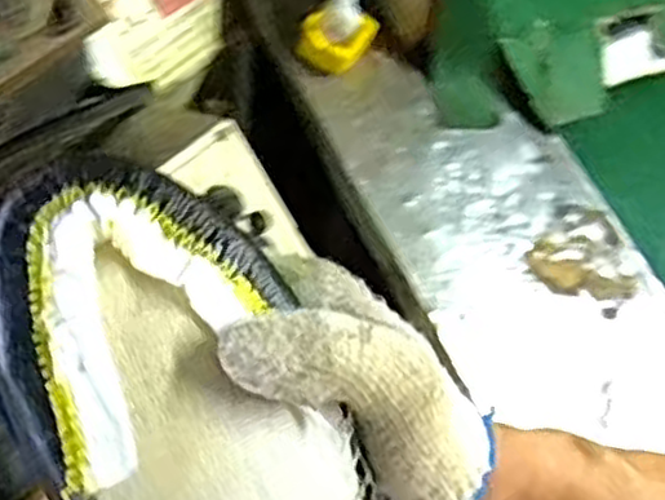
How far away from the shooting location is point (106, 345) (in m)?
0.266

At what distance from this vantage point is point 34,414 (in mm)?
261

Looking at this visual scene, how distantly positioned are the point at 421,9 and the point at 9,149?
0.440 meters

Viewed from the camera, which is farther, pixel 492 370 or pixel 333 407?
pixel 492 370

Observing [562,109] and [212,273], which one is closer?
[212,273]

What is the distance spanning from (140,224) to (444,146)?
0.697 m

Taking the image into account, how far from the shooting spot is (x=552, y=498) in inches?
13.51

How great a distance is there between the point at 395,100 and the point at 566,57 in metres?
0.184

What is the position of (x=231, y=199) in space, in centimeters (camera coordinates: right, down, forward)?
(-9.3, -4.8, 79.8)

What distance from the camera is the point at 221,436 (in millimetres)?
275

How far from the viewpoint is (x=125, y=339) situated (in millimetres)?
268

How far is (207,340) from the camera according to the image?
10.86 inches

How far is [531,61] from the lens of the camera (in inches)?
35.68

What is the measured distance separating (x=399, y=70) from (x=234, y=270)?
0.707 metres

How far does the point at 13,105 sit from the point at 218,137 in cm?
22.9

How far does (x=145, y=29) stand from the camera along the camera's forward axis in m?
0.967

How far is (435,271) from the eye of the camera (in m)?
0.894

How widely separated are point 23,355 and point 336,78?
738 millimetres

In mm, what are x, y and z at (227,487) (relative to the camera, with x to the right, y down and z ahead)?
(-33, 72, 277)

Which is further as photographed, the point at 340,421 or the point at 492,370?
the point at 492,370

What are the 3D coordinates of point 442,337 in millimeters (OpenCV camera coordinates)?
(105, 82, 869)
